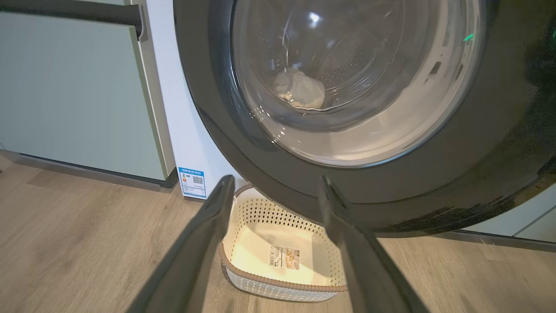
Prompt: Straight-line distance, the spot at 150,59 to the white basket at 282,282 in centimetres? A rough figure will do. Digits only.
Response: 48

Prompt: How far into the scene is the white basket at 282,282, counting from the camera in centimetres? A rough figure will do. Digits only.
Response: 38

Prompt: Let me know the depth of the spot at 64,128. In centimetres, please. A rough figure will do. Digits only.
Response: 51

